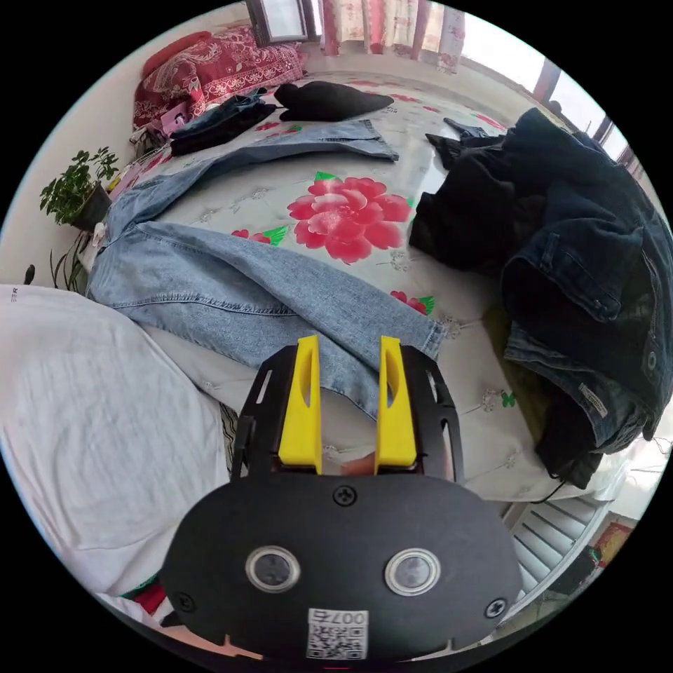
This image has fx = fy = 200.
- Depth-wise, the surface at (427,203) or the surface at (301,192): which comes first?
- the surface at (427,203)
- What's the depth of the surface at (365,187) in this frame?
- 37.0 centimeters
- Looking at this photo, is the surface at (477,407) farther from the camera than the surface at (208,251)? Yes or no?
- no
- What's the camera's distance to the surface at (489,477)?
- 25.7 centimeters
